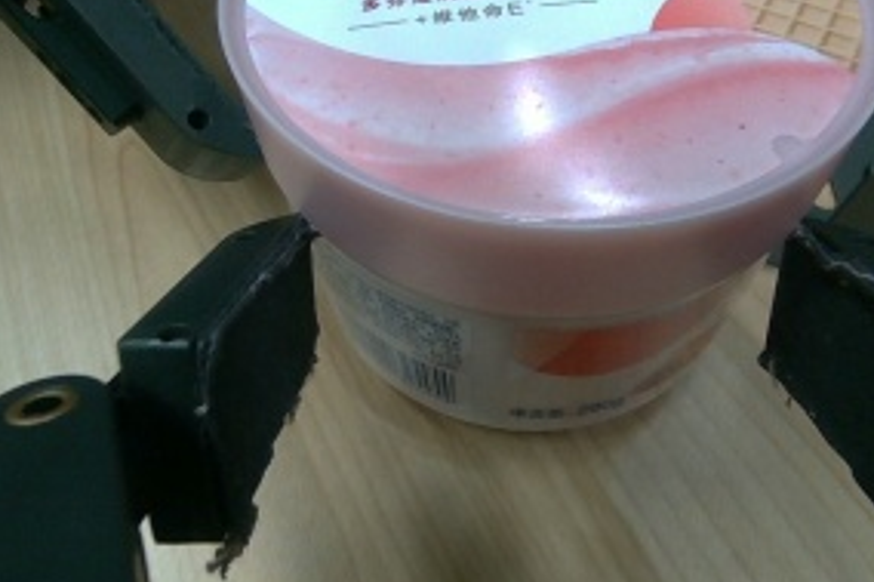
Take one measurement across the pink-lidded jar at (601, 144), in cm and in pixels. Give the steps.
Actual size ≈ 6.5 cm
Edges: (263, 144), (847, 144)
Apparent size = 847 − 263 = 584 px
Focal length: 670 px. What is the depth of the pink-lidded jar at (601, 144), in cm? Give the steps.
Depth = focal length × actual size / apparent size = 670 × 6.5 / 584 = 7.5 cm
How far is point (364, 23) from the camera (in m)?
0.081
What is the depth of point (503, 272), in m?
0.072
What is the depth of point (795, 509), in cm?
13.5
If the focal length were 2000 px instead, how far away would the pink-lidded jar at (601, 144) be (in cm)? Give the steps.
Depth = focal length × actual size / apparent size = 2000 × 6.5 / 584 = 22.3 cm
